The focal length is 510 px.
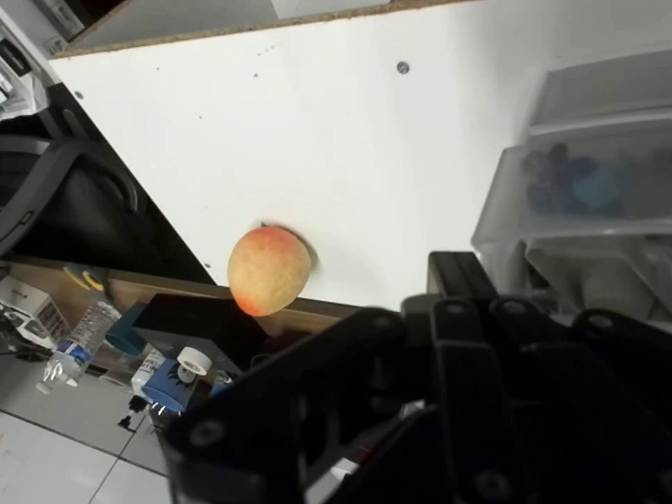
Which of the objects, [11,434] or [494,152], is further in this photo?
[11,434]

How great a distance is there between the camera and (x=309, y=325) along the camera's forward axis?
2.662 feet

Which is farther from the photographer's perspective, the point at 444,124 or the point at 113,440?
the point at 113,440

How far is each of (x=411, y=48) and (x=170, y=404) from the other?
2.854ft

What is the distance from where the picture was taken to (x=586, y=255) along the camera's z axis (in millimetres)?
170

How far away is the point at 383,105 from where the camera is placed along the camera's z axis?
1.080 ft

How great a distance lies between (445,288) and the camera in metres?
0.142

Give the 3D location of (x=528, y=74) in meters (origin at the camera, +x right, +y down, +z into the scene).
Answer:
(0.105, -0.097, 0.276)

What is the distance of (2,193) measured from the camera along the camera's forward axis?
119.6cm

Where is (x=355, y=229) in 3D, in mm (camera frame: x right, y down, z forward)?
(17, -19, 439)

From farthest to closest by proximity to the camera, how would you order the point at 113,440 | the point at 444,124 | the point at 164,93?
the point at 113,440
the point at 164,93
the point at 444,124

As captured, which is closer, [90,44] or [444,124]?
[444,124]

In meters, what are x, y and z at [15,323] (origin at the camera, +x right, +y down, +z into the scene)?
(-0.781, 0.176, 1.294)

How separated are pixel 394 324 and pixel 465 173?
24.5 cm

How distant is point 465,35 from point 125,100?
0.951 feet

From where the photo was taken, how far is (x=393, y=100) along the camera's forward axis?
0.323 meters

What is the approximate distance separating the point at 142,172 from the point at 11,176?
897 millimetres

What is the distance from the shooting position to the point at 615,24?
0.791 ft

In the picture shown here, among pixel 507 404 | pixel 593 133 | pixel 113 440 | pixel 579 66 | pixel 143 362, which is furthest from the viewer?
pixel 113 440

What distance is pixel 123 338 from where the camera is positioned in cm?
95.9

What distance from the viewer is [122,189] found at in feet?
4.138

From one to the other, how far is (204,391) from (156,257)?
473 mm

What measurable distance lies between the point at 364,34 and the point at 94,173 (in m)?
1.076
